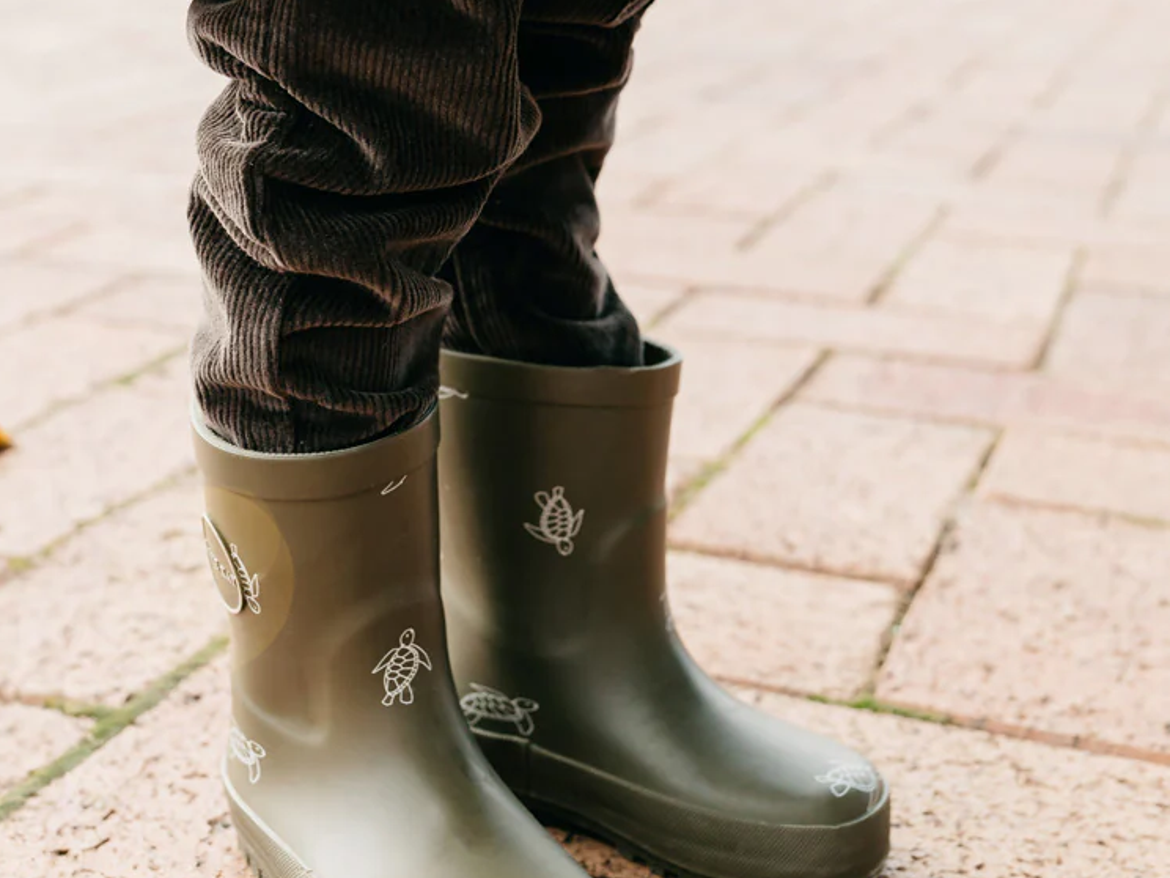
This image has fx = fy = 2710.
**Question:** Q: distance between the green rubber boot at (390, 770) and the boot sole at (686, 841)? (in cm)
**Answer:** 12.6 cm

